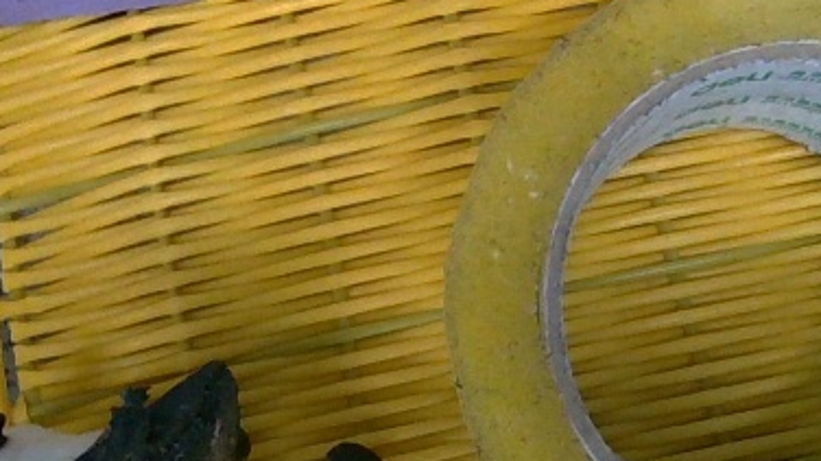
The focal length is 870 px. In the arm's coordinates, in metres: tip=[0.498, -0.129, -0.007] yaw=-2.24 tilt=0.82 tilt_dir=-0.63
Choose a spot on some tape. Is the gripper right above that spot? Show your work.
Tape: pixel (512, 357)
Going straight down, the gripper lands at: (587, 419)
Gap right in the image ≈ -0.010 m
Gap up in the image ≈ 0.008 m
Image right, in the arm's axes = (cos(yaw), sin(yaw)) = (cos(-2.24), sin(-2.24)) = (-0.620, -0.784)
Image up, in the arm's axes = (-sin(yaw), cos(yaw)) = (0.784, -0.620)
Move = gap right · image right + gap up · image up = -0.010 · (-0.620, -0.784) + 0.008 · (0.784, -0.620) = (0.012, 0.003) m
New position = tip + move = (0.498, -0.129) + (0.012, 0.003) = (0.510, -0.126) m
Length of the move = √(0.012² + 0.003²) = 0.012 m
Lined up (within 0.02 m)? 0.012 < 0.02, so yes
